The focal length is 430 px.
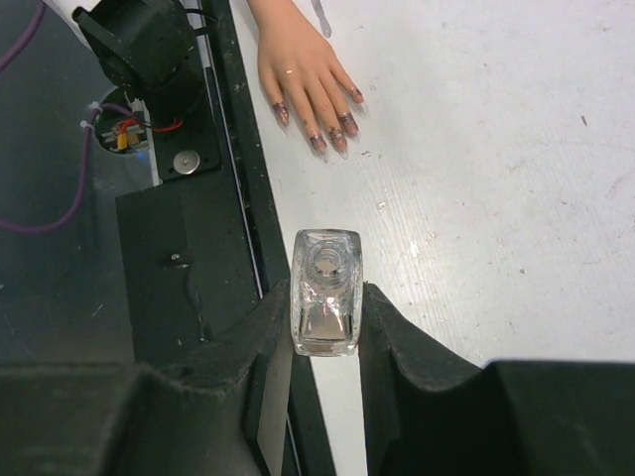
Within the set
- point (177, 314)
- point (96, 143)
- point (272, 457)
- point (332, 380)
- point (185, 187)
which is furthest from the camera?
point (96, 143)

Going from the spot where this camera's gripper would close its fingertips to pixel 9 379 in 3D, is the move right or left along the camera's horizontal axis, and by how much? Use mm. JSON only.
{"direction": "left", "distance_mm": 26}

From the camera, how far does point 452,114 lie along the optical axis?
469mm

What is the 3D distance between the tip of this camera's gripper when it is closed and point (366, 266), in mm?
287

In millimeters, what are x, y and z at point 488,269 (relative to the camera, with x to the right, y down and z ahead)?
(169, 31, 418)

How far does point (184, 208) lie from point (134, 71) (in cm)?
14.5

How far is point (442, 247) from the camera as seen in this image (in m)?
0.429

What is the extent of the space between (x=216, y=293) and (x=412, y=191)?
22.7 cm

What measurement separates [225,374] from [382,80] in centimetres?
47.3

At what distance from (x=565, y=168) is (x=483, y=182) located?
8.7 cm

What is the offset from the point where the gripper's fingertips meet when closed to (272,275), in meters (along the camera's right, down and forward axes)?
(-0.048, 0.020, 0.293)

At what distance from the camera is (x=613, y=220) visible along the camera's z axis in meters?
0.418

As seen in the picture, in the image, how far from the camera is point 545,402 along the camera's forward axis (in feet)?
0.100

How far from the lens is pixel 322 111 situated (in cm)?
46.2

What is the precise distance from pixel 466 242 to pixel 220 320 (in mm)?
258

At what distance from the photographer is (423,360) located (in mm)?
79

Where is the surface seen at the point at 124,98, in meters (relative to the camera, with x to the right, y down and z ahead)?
(-0.228, -0.165, 0.516)

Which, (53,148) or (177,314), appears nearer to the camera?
(177,314)

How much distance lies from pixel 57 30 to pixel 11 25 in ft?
0.212

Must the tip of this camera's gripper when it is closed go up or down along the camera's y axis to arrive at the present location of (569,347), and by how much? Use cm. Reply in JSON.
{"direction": "down", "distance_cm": 8.4}

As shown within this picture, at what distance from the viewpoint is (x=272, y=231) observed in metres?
0.455

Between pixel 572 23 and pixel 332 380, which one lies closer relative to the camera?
pixel 332 380

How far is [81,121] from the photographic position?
514mm

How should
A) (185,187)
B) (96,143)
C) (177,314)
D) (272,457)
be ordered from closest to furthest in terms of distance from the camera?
1. (272,457)
2. (177,314)
3. (185,187)
4. (96,143)

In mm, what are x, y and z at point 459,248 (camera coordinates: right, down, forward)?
(143, 10, 427)

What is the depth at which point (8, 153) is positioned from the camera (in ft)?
1.690

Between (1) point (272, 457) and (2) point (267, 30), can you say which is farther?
(2) point (267, 30)
